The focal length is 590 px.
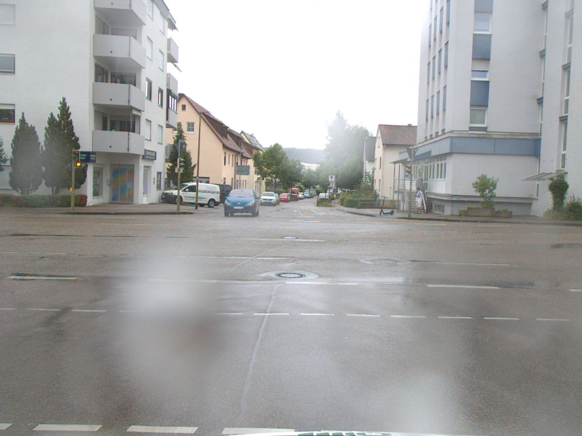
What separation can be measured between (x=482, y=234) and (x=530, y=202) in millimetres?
15833

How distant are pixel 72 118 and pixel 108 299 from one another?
2763cm

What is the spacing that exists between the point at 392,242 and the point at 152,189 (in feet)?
91.6

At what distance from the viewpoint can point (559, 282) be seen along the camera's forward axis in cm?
1280

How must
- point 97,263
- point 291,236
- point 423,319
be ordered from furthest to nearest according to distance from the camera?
point 291,236 → point 97,263 → point 423,319

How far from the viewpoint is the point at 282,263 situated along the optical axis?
15028 millimetres

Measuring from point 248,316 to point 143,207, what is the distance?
98.1ft

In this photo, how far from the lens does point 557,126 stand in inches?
1303

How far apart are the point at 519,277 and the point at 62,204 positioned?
26.8 metres

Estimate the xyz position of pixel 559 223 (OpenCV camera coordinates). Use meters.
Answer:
(13.24, 0.28, 28.40)

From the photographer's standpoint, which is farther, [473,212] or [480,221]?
[473,212]

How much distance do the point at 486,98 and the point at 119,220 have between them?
23.4m

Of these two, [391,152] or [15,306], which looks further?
[391,152]

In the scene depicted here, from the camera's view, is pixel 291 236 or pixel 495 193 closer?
pixel 291 236

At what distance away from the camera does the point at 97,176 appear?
3955cm

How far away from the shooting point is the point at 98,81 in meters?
36.9

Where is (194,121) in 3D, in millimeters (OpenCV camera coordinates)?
(-10753, -10204, 65847)

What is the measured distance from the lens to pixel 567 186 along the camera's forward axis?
30413mm

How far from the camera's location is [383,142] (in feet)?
240

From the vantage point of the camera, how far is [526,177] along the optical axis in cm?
3669

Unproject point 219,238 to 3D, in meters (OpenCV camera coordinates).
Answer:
(-2.46, 0.68, 20.46)

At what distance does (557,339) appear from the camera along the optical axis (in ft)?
23.8

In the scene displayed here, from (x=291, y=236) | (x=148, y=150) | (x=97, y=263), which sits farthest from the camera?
(x=148, y=150)
